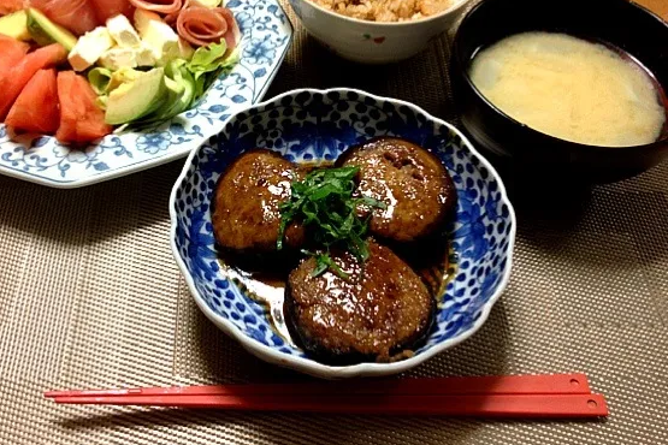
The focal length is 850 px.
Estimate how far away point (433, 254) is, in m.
0.388
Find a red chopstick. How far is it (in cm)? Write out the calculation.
Location: (377, 397)
Edge pixels: (49, 397), (603, 397)
Size in the image = 603 - 49 = 554 px
Physical size: about 23.0 cm
Depth = focal length * physical size / size in the image = 850 * 23.0 / 554 = 35.3 cm
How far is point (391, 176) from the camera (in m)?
0.389
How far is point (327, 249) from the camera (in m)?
0.370
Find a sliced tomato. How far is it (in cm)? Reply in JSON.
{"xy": [17, 82], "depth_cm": 42.9}
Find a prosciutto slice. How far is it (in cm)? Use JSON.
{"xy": [65, 4], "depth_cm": 44.9}
